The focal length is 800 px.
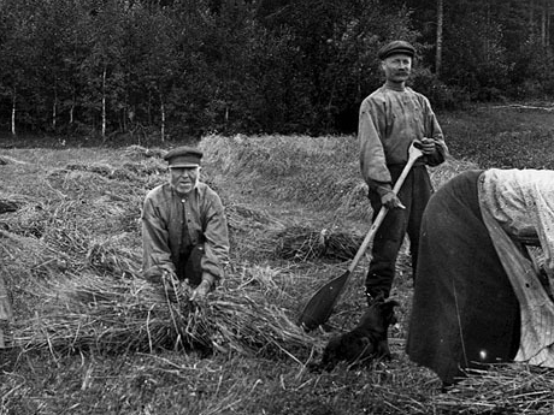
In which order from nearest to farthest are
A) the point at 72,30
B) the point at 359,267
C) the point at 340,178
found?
the point at 359,267 < the point at 340,178 < the point at 72,30

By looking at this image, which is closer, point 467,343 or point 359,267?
point 467,343

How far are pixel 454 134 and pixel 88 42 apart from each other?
30.2 feet

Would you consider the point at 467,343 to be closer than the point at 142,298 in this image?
Yes

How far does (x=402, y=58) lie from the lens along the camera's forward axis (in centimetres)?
480

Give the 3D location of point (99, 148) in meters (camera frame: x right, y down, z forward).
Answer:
(-3.43, -1.14, 15.29)

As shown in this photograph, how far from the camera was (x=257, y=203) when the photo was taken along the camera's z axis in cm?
1021

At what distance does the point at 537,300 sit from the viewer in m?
2.96

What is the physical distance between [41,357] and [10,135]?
46.9 feet

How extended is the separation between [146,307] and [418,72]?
48.3ft

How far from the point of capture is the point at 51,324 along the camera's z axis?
13.2 feet

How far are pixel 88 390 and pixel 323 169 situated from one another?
7492mm

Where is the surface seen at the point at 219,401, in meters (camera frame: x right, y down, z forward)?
(-0.24, 0.80, 3.27)

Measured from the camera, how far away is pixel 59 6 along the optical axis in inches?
716

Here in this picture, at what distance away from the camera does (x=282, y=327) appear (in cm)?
408

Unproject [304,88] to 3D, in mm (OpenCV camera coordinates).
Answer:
(655, -2913, 19624)

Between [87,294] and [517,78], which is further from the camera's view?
[517,78]

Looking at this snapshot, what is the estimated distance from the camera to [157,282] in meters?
4.17

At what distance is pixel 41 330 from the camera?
13.2 ft

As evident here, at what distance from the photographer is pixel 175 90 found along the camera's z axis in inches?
767

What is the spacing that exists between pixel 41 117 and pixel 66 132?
66cm

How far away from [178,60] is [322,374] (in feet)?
55.3

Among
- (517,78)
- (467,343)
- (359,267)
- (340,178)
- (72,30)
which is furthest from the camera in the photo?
(517,78)
